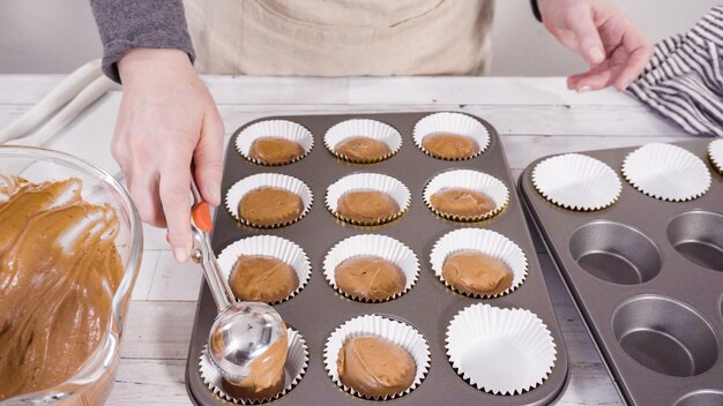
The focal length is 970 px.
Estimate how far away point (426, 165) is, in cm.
73.7
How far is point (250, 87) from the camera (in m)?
0.839
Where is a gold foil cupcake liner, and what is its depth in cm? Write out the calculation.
Location: (494, 347)
Endpoints: (447, 333), (553, 365)
Size in the image = √((553 - 447)² + (365 - 333)²) = 111 px
True size ≈ 7.0 cm
Depth = focal length · true size / size in the image = 970 · 7.0 / 111 = 61.2 cm
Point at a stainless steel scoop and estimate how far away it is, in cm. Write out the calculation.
Location: (232, 315)
Endpoints: (193, 183), (248, 373)
Size in the image = √((248 - 193)² + (373 - 183)²) = 198 px
True size ≈ 11.6 cm
Depth = focal length · true size / size in the image = 970 · 11.6 / 198 = 56.8 cm
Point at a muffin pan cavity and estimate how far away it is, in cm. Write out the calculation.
Location: (665, 336)
Endpoints: (615, 313), (716, 359)
Size in the image = √((716 - 615)² + (359 - 313)²) = 111 px
True size ≈ 7.3 cm
Depth = focal length · true size / size in the image = 970 · 7.3 / 111 = 63.8 cm
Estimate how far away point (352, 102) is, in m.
0.824
